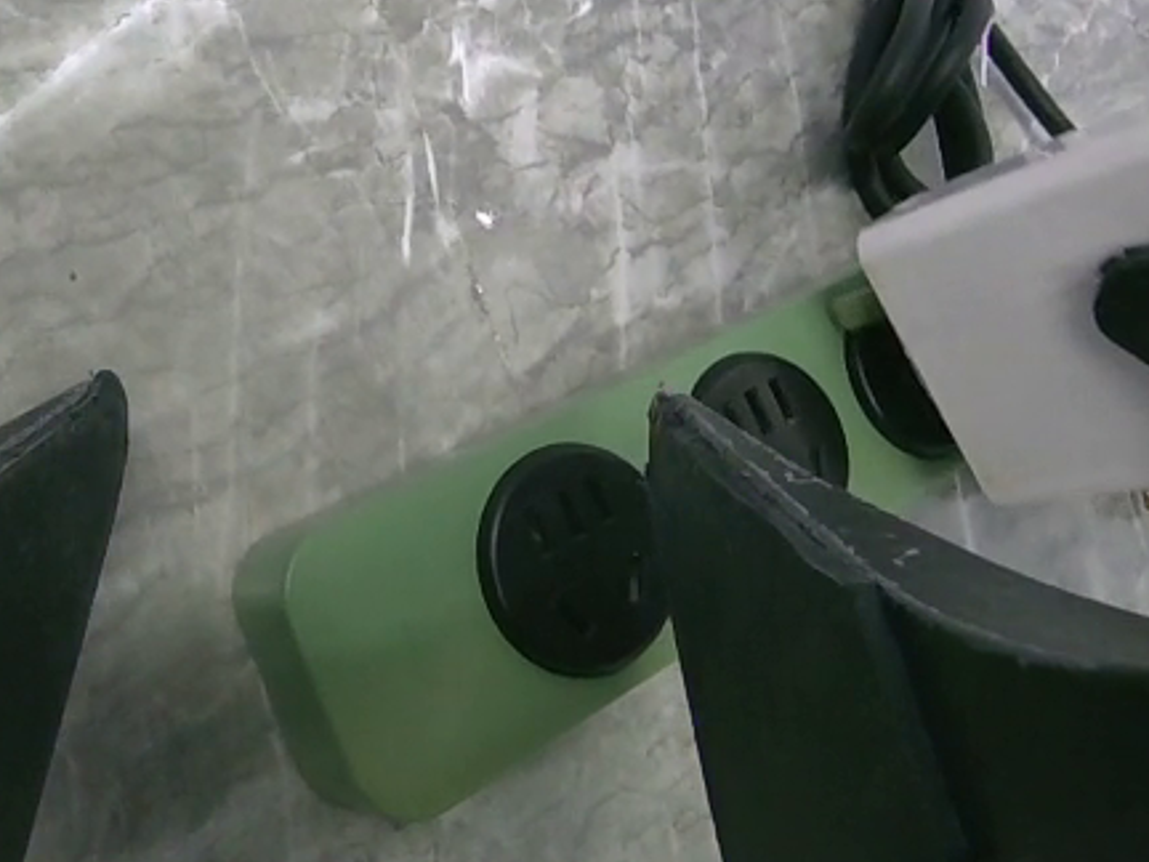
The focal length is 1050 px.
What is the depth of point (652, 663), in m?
0.171
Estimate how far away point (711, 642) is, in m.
0.117
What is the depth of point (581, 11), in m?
0.256
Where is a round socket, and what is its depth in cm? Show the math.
Location: (573, 597)
Endpoints: (548, 448), (586, 676)
Span in pixels = sqrt((586 - 548)**2 + (676 - 448)**2) = 231 px
Real span ~ 3.6 cm
Distance from the camera = focal length * real span / span in pixels = 1050 * 3.6 / 231 = 16.4 cm
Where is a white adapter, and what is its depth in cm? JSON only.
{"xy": [988, 264], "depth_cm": 16.6}
